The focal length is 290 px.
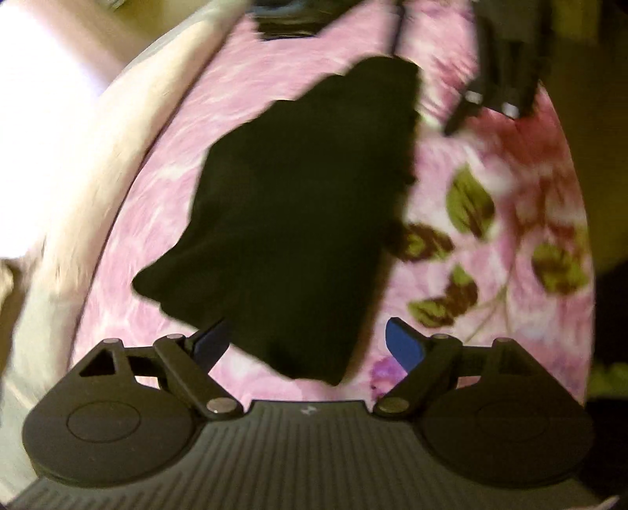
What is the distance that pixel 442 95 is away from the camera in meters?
0.304

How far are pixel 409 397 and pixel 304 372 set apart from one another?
178 millimetres

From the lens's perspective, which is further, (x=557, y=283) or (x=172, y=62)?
(x=172, y=62)

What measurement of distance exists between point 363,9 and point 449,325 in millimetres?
671

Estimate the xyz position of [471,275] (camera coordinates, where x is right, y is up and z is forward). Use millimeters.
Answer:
(134, -19, 215)

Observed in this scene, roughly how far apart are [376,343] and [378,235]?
9.6cm

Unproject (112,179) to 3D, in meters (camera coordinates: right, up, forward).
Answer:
(-0.417, 0.155, 0.496)

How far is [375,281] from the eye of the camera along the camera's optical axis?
0.249 metres

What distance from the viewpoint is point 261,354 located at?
0.248 m

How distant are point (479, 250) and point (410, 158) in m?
0.124

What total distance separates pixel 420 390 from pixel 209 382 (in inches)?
2.23

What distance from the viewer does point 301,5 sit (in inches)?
18.56

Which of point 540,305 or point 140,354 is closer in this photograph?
point 140,354

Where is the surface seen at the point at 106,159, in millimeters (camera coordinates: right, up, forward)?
(-464, 213, 516)

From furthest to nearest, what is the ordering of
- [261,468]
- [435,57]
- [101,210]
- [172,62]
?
[172,62]
[101,210]
[435,57]
[261,468]

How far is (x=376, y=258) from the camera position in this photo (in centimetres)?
25.5

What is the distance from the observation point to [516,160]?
0.234 m

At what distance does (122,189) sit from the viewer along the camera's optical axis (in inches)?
20.02

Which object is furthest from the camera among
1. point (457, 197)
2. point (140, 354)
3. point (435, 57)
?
point (435, 57)

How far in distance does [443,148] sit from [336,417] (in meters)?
0.296

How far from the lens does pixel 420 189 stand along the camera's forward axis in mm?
267

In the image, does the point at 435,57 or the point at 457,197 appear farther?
the point at 435,57

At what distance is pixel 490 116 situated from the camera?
264 mm
